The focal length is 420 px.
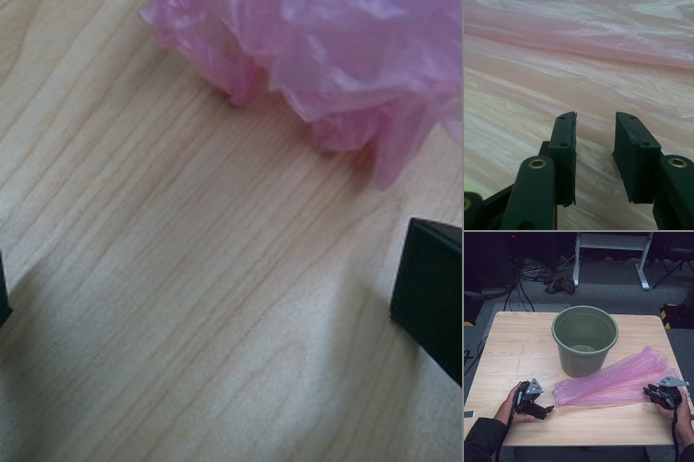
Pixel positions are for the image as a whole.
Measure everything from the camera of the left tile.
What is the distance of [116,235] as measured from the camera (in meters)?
0.101

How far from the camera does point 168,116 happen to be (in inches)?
4.67

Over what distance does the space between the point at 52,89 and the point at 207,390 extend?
9.4 cm

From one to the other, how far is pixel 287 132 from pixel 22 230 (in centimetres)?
7.7

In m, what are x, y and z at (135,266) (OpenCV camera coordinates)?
(-0.023, 0.009, 0.099)

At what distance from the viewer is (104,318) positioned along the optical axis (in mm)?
93

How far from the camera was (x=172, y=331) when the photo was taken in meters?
0.094

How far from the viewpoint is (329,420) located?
9.2 cm

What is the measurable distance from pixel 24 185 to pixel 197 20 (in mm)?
60

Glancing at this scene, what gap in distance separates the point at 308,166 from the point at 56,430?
0.089 m

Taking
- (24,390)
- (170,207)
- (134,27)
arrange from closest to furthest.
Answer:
(24,390) < (170,207) < (134,27)

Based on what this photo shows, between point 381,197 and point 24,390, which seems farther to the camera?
point 381,197

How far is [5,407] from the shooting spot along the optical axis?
0.268 ft

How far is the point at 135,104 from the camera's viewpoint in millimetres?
119

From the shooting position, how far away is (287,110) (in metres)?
0.125

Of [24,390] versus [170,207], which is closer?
[24,390]

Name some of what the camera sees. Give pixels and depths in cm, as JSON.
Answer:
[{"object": "pale wooden table", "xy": [45, 123], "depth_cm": 11.2}, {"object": "crumpled pink plastic bag", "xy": [370, 59], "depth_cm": 8.4}]

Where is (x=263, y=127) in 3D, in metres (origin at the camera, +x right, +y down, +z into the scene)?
(0.008, -0.029, 0.121)
